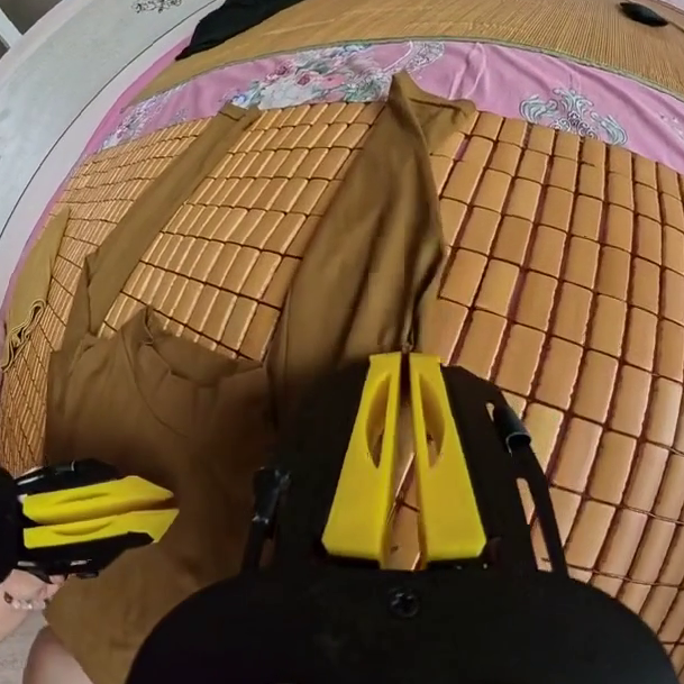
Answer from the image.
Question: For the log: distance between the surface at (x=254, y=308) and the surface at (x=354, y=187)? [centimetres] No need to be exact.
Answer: 12 cm

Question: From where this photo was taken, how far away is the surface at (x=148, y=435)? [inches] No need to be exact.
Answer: 9 in

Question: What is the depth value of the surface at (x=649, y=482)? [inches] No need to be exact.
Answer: 4 in

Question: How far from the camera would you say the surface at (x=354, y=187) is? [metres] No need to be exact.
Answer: 0.23 m

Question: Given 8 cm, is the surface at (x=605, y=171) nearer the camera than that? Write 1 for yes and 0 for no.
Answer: 0

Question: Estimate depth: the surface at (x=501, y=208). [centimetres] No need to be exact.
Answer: 18 cm

